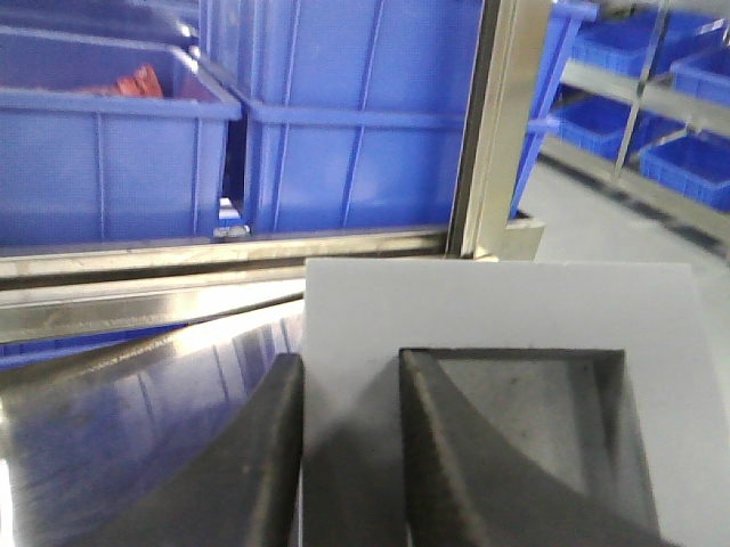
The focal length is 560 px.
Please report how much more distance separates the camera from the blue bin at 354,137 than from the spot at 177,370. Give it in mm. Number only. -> 159
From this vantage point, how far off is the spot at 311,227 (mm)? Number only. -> 750
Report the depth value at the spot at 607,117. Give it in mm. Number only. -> 3015
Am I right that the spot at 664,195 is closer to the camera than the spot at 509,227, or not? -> nope
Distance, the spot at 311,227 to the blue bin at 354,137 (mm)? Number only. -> 132
